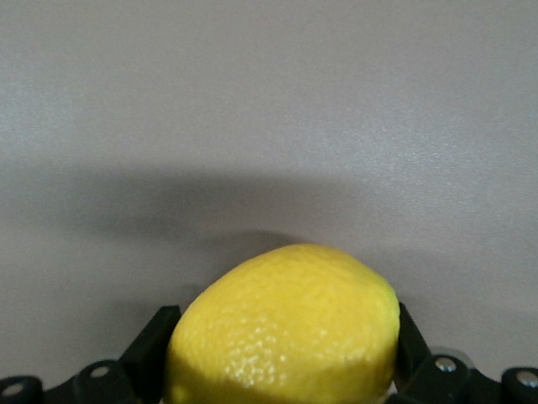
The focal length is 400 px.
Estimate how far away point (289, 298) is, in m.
0.123
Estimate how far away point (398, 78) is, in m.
0.182
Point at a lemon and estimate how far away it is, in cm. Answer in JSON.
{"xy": [294, 332], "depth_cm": 11.6}
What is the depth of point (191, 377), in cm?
11.5
